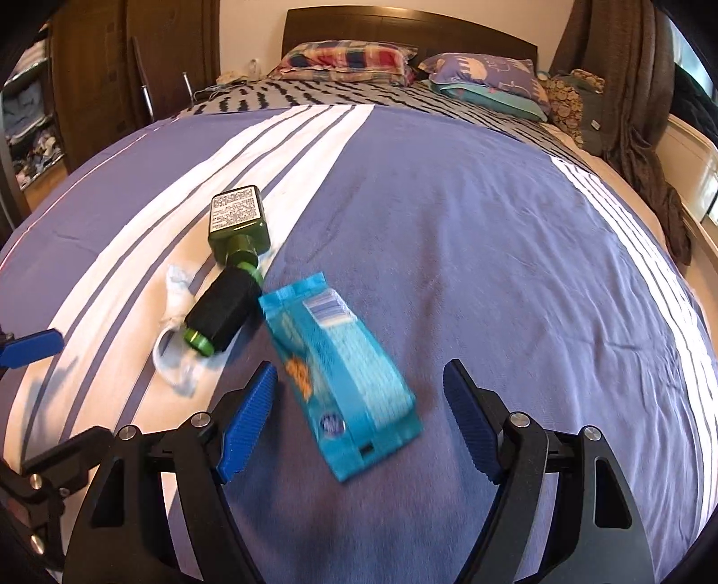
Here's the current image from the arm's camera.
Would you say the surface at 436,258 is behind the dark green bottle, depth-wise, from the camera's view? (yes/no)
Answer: Yes.
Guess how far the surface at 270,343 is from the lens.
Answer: 13.9 centimeters.
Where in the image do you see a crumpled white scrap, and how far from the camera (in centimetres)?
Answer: 175,351, 12.9 centimeters
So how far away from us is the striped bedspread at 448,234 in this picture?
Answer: 21.1 centimeters.
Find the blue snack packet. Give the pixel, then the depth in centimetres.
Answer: 340,382, 10.3 centimeters
